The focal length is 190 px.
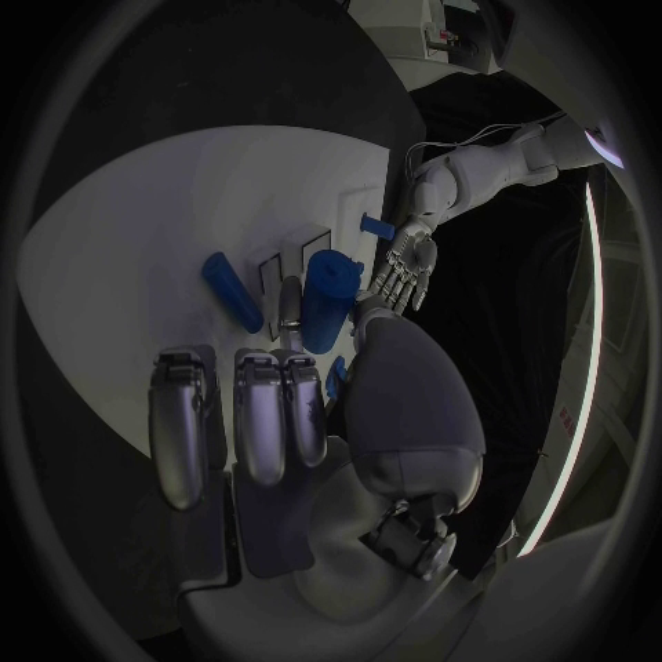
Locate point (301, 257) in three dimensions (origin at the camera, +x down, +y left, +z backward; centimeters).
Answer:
(-5.2, 2.2, -16.1)

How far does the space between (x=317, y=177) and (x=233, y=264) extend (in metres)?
0.096

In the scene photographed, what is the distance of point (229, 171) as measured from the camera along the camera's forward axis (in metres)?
0.080

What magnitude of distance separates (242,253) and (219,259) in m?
0.025

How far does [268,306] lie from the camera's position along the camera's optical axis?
0.146 metres

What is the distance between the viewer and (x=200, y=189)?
0.071m

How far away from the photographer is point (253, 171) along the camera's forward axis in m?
0.092

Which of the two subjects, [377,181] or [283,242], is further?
[377,181]

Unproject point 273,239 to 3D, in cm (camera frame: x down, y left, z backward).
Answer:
(-5.3, 3.8, -12.7)

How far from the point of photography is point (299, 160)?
4.66 inches

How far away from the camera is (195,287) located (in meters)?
0.088

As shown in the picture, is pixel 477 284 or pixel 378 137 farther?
pixel 477 284

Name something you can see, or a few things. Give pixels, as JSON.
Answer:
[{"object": "blue cylinder", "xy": [330, 297]}]

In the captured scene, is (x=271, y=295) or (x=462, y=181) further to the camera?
(x=462, y=181)

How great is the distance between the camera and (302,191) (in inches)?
5.24

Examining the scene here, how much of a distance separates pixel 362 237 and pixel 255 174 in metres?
0.199

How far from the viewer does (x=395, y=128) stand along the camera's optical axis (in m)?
0.253

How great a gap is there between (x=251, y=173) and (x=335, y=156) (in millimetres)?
101
